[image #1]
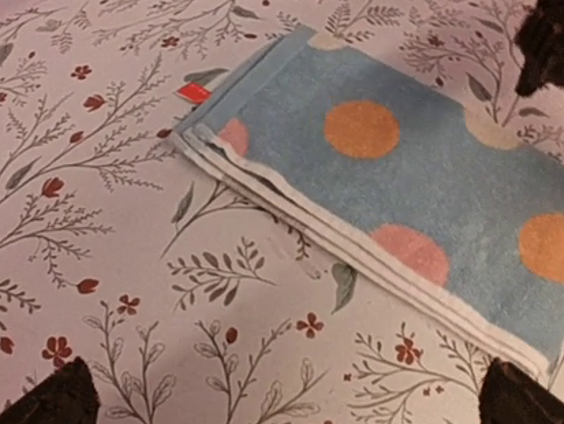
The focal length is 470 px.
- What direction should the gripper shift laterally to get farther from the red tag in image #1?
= right
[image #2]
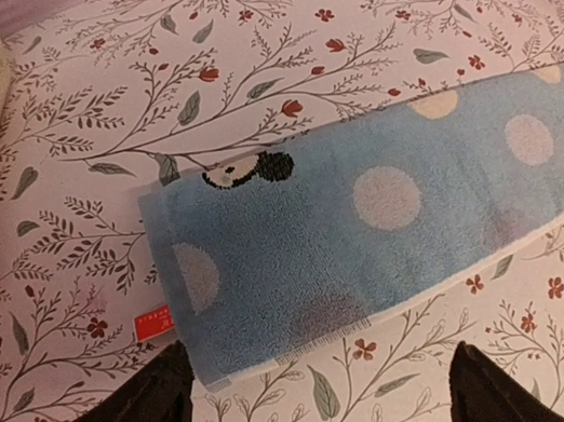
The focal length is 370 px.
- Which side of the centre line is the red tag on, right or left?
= left
